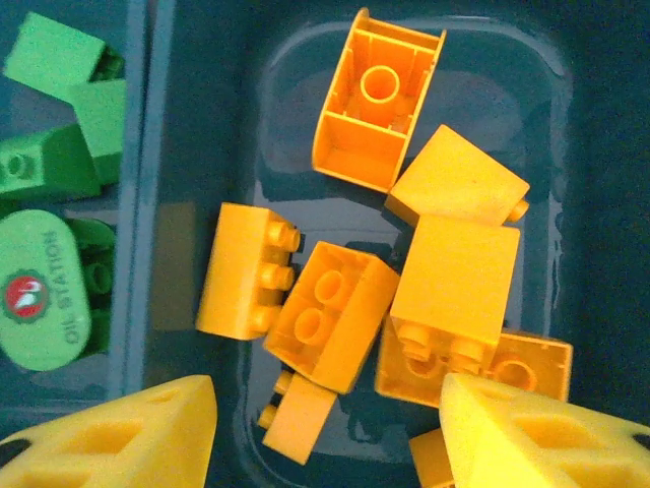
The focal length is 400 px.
<question>Scanning this photo from top to bottom, which of the yellow-orange lego located at (389,61) or the yellow lego located at (452,180) do you reach last?</question>
<answer>the yellow lego</answer>
<question>Once the picture is rotated 180 degrees, which would have the larger top-origin y pixel value, the yellow lego located at (452,180) or the yellow-orange lego located at (389,61)?</question>
<answer>the yellow-orange lego</answer>
<question>If this image were split down the middle into two tiles, which tile would lack the yellow lego located at (452,180), right or left?</question>
<answer>left</answer>
<question>Should a centred tool travel towards or away from the right side of the frame to grab the yellow lego located at (452,180)?</question>
<answer>towards</answer>
